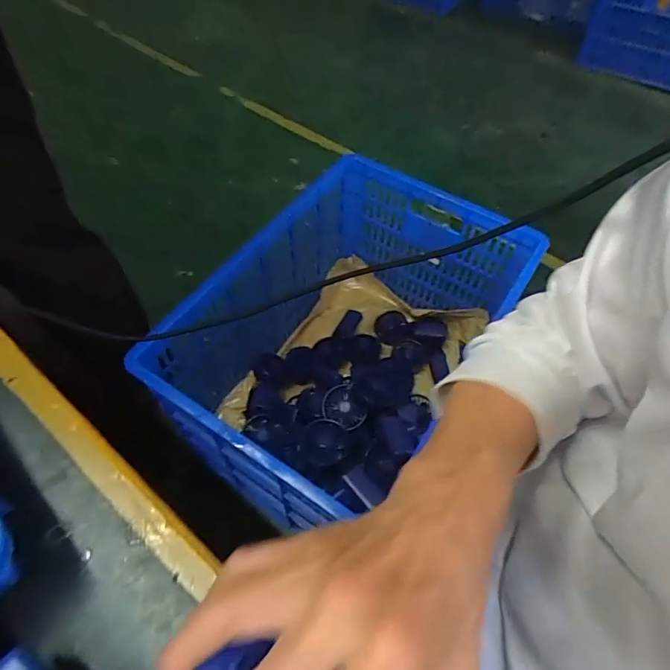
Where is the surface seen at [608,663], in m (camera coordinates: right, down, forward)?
(0.141, 0.170, 0.238)

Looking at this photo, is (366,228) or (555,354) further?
(366,228)

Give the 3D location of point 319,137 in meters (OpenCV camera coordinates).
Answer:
(-0.053, -0.690, 1.610)

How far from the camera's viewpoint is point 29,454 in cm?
30.2

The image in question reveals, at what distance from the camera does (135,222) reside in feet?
4.548

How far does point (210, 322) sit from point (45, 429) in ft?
1.797

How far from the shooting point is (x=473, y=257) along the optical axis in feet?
3.281

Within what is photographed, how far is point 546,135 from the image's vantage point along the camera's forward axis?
162.9 centimetres

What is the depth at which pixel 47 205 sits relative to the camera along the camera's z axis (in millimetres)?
671

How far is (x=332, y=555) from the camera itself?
202 mm

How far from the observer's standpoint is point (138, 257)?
1.447 meters

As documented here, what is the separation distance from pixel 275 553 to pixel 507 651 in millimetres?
200

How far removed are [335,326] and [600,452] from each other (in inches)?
32.83

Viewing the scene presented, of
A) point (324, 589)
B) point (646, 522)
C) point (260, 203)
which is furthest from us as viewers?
point (260, 203)

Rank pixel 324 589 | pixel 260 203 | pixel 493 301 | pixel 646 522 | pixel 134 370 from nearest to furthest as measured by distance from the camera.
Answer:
pixel 324 589 → pixel 646 522 → pixel 134 370 → pixel 493 301 → pixel 260 203

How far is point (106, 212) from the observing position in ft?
4.441

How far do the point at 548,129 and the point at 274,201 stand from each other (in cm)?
100.2

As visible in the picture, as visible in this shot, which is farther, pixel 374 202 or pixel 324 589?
pixel 374 202

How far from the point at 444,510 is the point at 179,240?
1.401m

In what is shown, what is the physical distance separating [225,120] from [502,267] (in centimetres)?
113.3

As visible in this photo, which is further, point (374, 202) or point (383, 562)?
point (374, 202)

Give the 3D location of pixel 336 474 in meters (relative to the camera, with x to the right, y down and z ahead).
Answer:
(0.002, 0.238, 0.787)

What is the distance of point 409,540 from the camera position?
208mm
